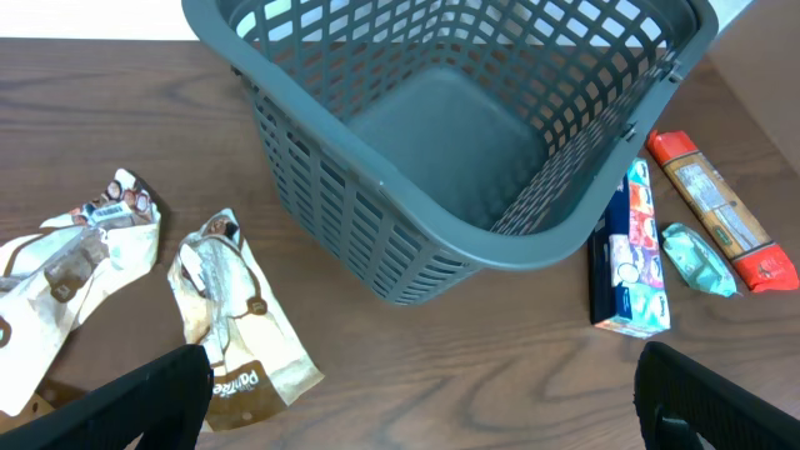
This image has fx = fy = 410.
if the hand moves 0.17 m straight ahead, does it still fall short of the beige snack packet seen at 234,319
Yes.
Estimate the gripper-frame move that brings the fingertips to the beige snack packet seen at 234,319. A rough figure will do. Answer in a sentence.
Go 0.17 m left, 0.20 m down and 0.26 m forward.
